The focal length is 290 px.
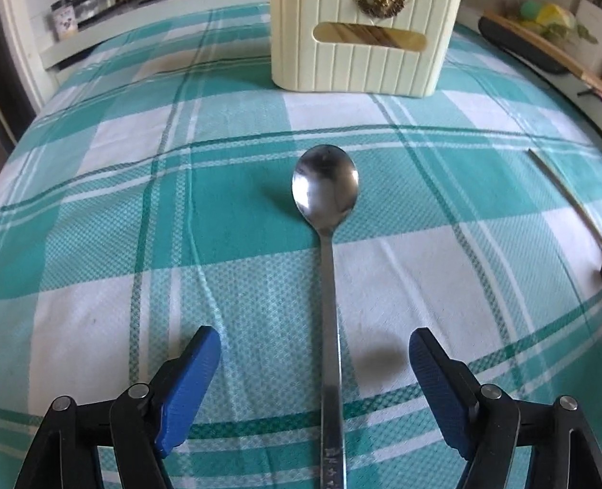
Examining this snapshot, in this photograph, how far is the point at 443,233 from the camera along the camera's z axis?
15.4 cm

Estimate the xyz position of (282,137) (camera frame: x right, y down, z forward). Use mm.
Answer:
(-14, -76, 199)

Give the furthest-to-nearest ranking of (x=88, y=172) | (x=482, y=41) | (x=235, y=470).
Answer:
1. (x=482, y=41)
2. (x=88, y=172)
3. (x=235, y=470)

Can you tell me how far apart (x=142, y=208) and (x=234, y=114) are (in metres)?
0.11

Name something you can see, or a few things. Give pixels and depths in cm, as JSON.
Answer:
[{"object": "spoon", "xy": [326, 301], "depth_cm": 13.1}, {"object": "checked cloth", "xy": [77, 244], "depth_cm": 14.7}]

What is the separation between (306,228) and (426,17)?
0.20 meters

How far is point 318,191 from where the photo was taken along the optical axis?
0.15 metres

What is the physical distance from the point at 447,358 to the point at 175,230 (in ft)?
0.47

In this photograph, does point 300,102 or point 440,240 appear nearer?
point 440,240

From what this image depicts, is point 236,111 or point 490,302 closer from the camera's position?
point 490,302

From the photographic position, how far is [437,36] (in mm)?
188

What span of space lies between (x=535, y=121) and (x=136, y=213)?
42.3cm

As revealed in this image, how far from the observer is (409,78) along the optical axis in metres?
0.23

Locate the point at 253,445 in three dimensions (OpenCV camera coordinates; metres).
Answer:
(-0.020, 0.079, 0.096)

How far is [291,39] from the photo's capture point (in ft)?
0.65

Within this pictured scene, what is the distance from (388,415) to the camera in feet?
0.34

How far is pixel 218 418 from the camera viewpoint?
102 millimetres

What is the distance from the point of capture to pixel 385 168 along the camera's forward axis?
7.19 inches
